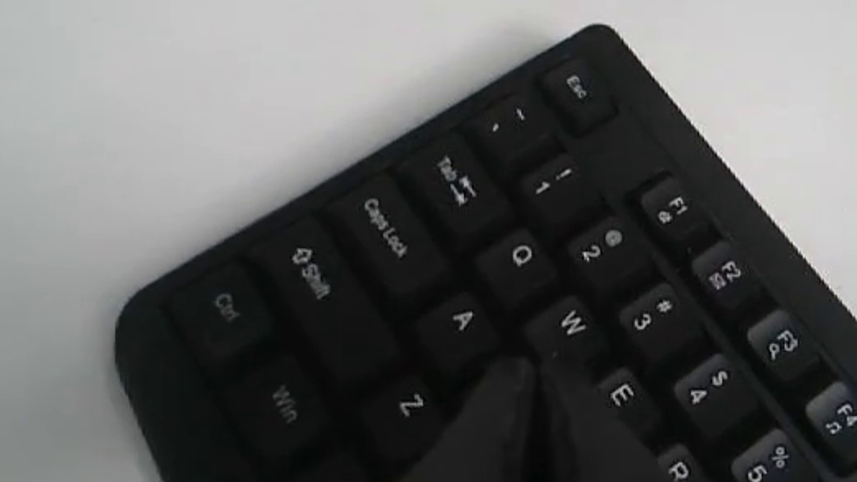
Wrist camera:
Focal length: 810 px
> how far till the fingertips are even with the key at pixel [777, 477]
Give it in m. Answer in a sentence.
Counting only the direction the gripper points, the key at pixel [777, 477] is ahead of the jaw tips by 0.038 meters.
> what in-plane offset gets the end effector aligned with the key at pixel [777, 477] in the wrist cam view
Give it in m. Answer in a sentence.
To aim the arm at the key at pixel [777, 477], jog it 0.051 meters to the right and 0.033 meters down.
